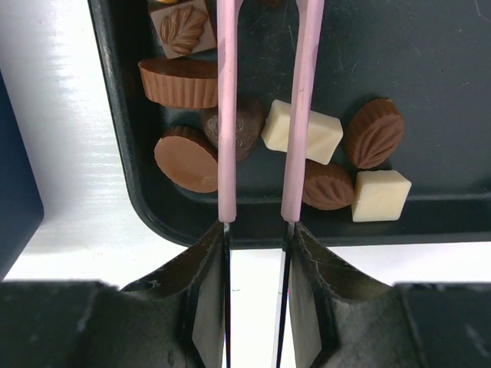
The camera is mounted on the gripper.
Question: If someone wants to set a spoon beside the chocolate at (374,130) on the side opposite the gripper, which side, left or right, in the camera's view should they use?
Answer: right

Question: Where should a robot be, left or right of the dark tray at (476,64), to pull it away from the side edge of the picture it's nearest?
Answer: left

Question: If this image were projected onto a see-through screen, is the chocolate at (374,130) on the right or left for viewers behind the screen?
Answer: left

